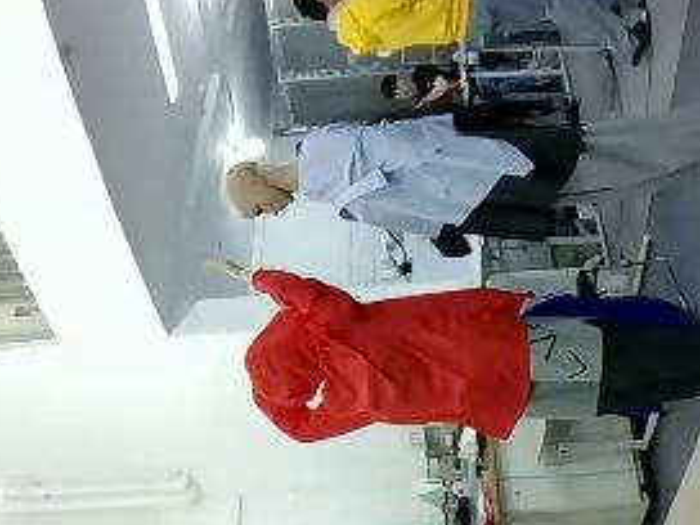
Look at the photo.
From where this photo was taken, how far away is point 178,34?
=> I'd say 4.21 m.
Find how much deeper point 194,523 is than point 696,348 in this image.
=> Approximately 3.63 m.
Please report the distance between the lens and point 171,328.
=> It's about 4.40 m away.
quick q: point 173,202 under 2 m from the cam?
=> No.
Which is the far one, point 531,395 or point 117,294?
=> That's point 117,294.
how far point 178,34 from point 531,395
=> Close to 2.53 m.
